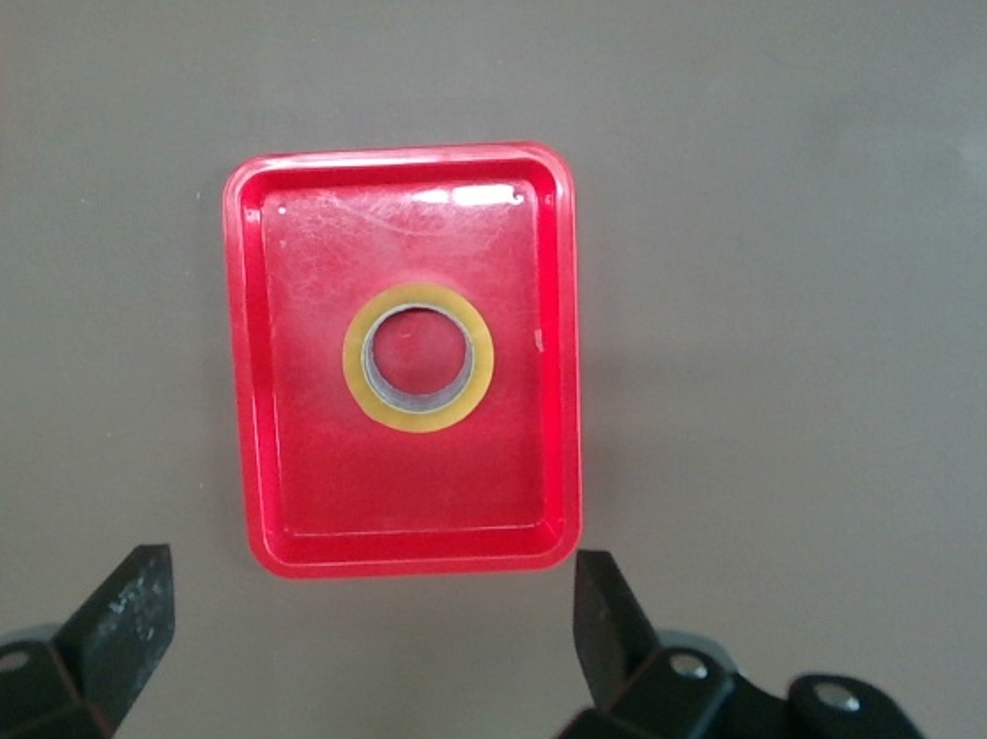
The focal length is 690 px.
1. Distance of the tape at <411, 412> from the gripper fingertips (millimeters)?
350mm.
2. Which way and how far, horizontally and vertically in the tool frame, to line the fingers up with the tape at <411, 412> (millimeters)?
Right: 3mm; down: 52mm.
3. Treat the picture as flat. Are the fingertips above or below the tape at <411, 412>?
Below.
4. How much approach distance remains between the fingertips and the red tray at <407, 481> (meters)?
0.391m.
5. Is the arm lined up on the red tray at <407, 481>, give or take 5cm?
No.
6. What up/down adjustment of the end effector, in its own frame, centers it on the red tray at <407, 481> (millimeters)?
Down: 122mm.
